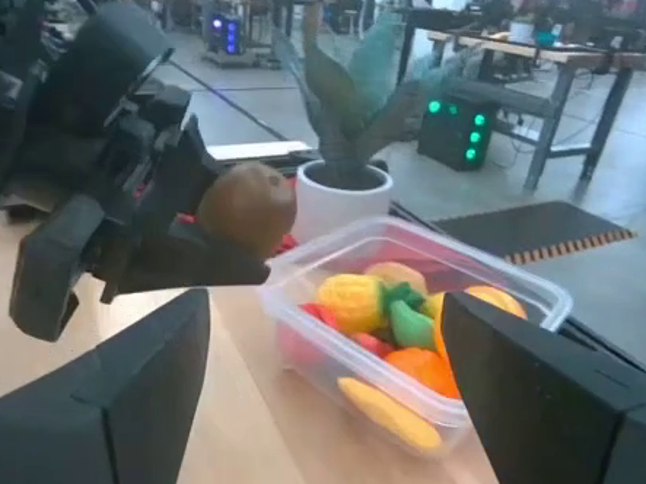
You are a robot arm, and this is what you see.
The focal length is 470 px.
> Would a rule saying the gripper must be to the right of the fruit at pixel (375, 403), in the camera's view, be satisfied?
no
> Swiping the fruit at pixel (375, 403) away from the gripper: left or right, from the camera's view?
right
> If you were aiming the camera, would you swing it left or right to put the toy orange at pixel (420, 363) dead centre?
right
> For the shortest reach from an image edge to the toy orange at pixel (420, 363), should the arm enter from the left or right edge?
right
